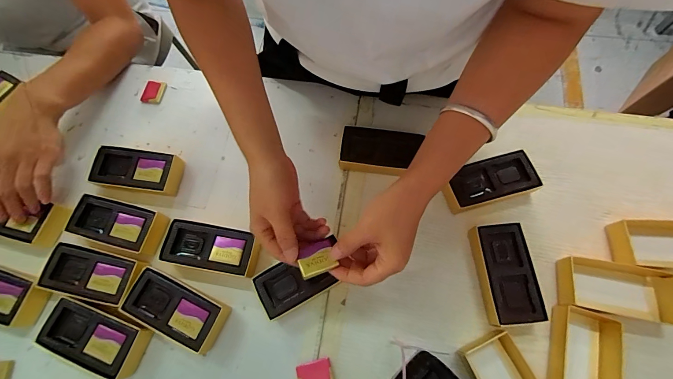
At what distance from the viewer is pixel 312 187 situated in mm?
442

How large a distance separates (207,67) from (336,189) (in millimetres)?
217

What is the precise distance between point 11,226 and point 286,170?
0.390 m

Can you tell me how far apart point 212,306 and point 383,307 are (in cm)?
20.5

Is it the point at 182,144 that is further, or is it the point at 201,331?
the point at 182,144

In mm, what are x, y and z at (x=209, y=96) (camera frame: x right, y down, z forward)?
(-204, -150, 499)

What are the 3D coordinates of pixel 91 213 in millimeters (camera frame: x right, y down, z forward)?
(-325, 31, 412)

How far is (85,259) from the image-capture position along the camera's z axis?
0.393 m

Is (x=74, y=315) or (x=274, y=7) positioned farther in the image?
(x=74, y=315)

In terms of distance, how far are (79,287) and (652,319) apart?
685 millimetres

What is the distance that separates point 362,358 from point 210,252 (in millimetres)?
224

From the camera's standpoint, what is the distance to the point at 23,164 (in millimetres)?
383

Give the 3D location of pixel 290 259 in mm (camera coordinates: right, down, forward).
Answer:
(-47, 71, 316)

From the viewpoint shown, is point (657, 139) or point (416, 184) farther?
point (657, 139)

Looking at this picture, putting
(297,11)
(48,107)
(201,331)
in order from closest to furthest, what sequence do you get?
(297,11)
(201,331)
(48,107)

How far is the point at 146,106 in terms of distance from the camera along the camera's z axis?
50.6 cm

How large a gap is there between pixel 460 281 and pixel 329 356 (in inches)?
7.16

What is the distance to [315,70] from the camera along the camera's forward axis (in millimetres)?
414

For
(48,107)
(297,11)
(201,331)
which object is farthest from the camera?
(48,107)

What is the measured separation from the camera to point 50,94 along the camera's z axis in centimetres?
41.7

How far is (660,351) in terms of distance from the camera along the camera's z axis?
370 millimetres

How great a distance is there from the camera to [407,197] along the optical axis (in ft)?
0.948

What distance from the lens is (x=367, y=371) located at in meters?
0.359
